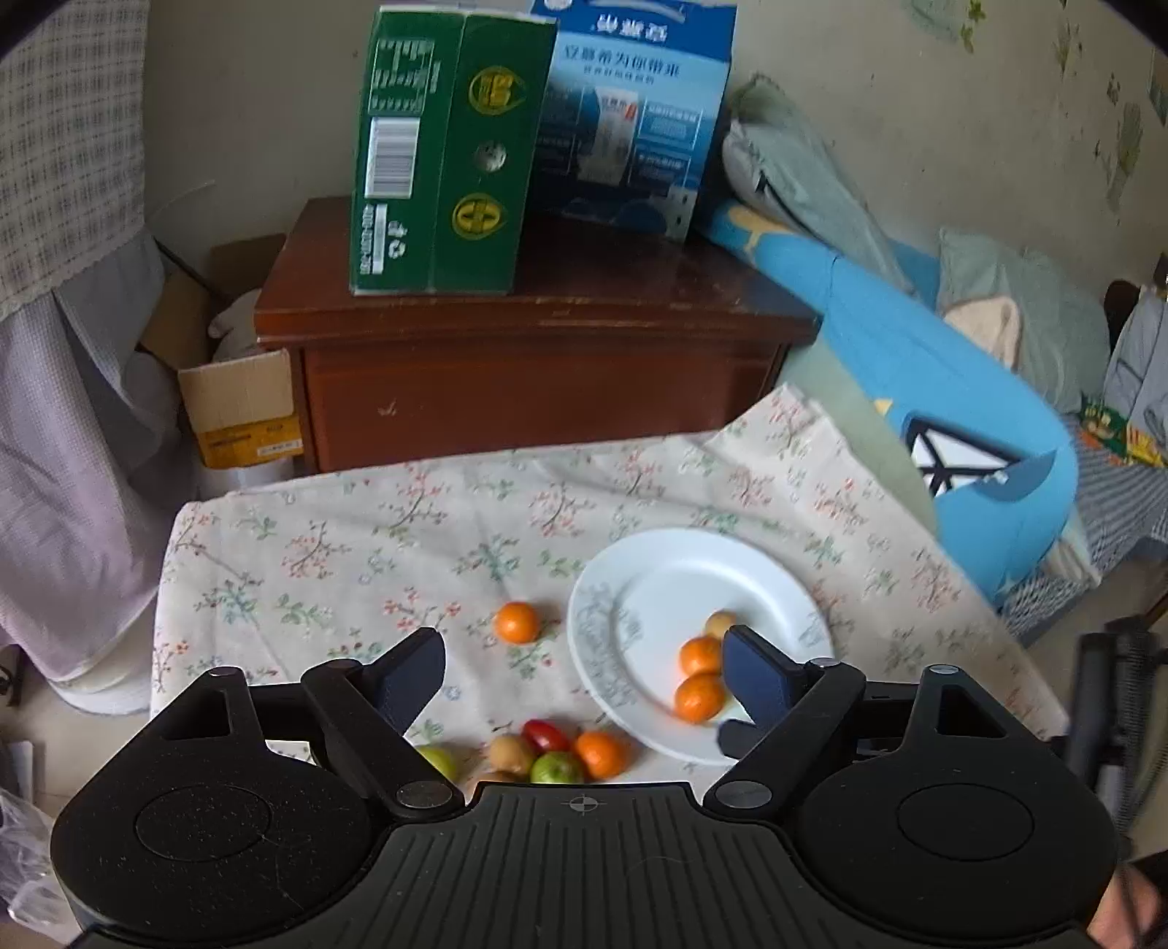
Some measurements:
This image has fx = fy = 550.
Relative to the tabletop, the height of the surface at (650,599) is 0 cm.
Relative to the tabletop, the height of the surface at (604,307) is 16 cm.
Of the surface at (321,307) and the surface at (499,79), the surface at (321,307) is lower.
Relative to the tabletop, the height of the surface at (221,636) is 0 cm.
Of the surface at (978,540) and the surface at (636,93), the surface at (636,93) is higher.
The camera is 33 cm above the tabletop.
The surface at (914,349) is 20 cm above the tabletop.
